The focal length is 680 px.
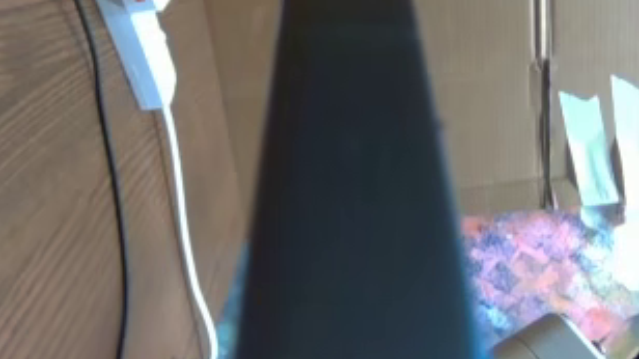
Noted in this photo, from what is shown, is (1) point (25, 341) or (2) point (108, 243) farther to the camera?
(2) point (108, 243)

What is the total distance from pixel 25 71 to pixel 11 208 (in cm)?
8.8

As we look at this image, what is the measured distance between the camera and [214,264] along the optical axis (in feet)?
2.592

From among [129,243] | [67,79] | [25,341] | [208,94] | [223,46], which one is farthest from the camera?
[223,46]

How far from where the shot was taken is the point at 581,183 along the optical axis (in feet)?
3.175

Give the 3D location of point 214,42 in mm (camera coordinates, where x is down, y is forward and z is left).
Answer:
(-185, 910, 143)

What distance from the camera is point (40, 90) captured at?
0.419 m

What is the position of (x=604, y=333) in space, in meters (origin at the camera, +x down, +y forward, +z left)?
(0.241, 1.069, -0.446)

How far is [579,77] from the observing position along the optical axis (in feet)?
2.993

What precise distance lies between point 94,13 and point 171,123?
0.503ft

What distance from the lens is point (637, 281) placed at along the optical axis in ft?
3.378

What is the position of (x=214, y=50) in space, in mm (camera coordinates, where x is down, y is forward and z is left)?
(-174, 911, 143)

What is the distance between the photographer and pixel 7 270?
1.181ft

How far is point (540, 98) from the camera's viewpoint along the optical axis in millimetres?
923

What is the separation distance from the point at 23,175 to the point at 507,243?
77.4cm

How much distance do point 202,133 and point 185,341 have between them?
257 mm

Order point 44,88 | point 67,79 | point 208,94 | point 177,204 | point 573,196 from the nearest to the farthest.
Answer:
point 44,88
point 67,79
point 177,204
point 208,94
point 573,196

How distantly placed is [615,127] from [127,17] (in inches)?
27.31

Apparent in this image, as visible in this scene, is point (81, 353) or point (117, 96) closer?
point (81, 353)

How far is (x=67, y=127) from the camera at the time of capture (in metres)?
0.449

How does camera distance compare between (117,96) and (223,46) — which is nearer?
(117,96)

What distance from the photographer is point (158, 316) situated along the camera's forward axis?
58.2cm

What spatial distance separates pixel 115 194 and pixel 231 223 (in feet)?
1.232
